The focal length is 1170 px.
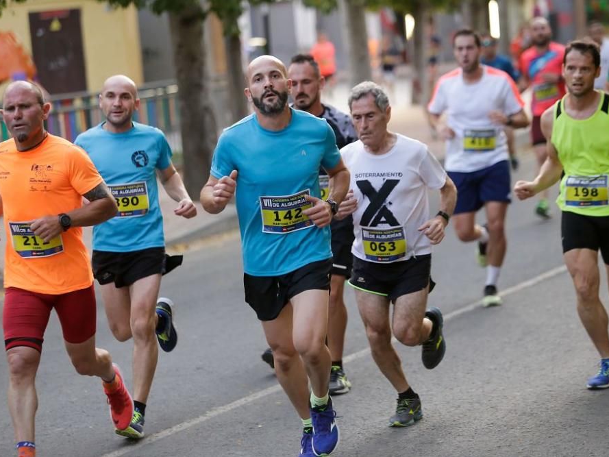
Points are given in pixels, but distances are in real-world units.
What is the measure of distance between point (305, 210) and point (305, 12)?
149 feet

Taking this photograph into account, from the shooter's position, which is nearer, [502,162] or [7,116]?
[7,116]

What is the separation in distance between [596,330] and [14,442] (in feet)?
11.4

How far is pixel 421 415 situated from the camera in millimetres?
6697

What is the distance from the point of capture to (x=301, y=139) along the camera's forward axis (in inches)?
233

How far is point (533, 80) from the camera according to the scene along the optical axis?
14.2m

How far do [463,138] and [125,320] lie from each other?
13.5 ft

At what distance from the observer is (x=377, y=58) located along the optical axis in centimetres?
4488

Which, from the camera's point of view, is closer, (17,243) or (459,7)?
(17,243)

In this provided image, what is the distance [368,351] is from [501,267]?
10.2ft

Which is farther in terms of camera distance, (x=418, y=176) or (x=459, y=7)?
(x=459, y=7)

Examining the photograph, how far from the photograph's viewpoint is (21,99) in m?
5.89

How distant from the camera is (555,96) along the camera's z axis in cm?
1380

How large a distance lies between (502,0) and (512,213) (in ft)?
62.4

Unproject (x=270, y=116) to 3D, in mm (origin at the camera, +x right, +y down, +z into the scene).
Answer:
(-168, -561, 5836)

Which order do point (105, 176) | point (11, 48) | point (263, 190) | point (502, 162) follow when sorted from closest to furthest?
point (263, 190)
point (105, 176)
point (502, 162)
point (11, 48)

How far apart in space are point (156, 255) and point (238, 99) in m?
12.2

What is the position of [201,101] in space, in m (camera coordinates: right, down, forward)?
(-1.44, -1.76, 16.26)

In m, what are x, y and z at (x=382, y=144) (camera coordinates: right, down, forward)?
(0.44, -0.48, 6.63)

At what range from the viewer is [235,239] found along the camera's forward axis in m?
14.3

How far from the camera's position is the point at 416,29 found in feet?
92.3

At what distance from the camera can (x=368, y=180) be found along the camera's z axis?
6630 mm

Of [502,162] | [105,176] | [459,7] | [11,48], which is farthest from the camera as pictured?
[459,7]
